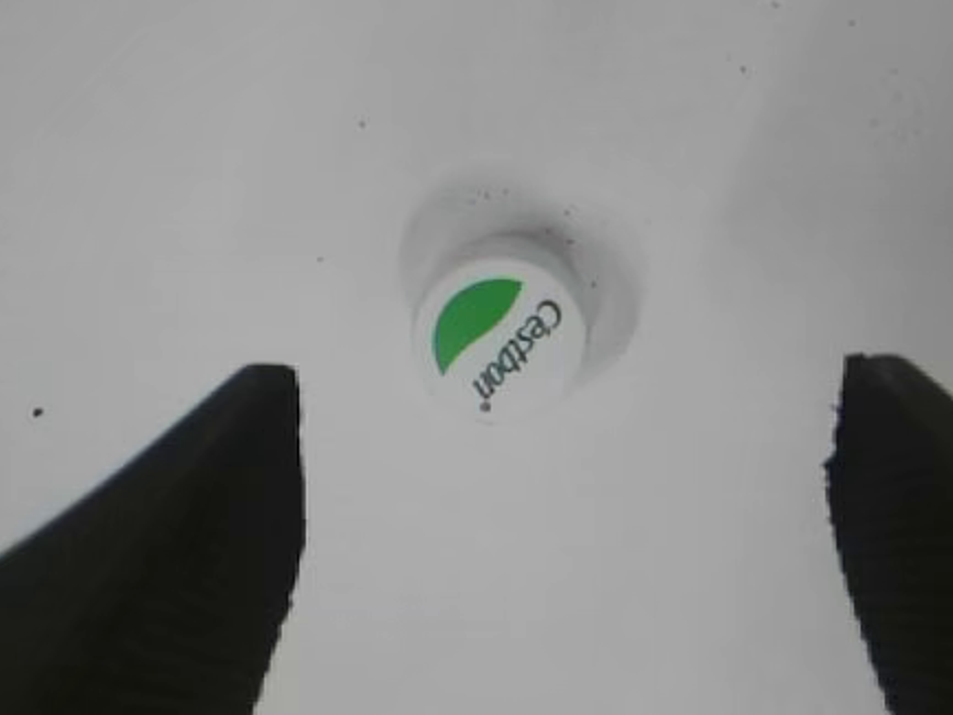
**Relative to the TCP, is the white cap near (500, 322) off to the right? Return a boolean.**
False

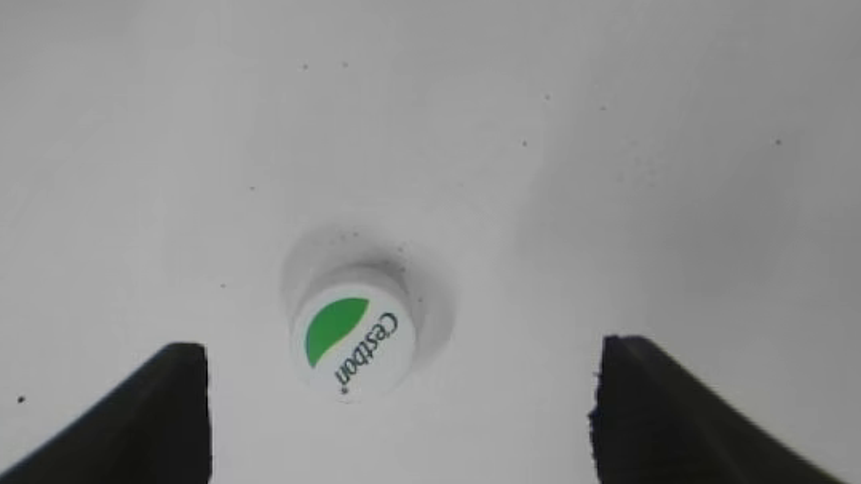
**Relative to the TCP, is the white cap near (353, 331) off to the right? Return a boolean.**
False

